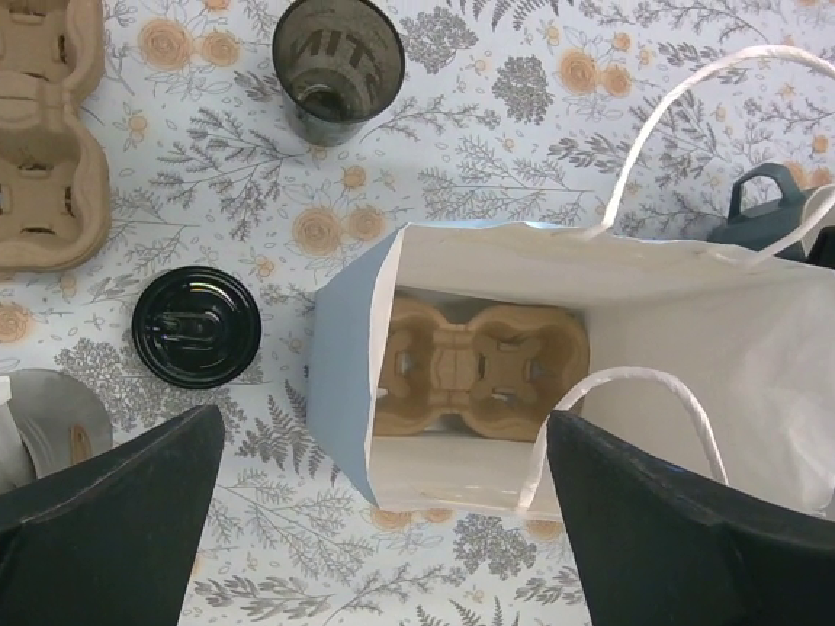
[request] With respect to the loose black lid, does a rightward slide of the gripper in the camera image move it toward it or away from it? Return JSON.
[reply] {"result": "away from it"}
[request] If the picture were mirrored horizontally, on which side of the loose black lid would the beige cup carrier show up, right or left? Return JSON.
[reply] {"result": "right"}
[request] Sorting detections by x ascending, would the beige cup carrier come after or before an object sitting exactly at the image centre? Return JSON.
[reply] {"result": "before"}
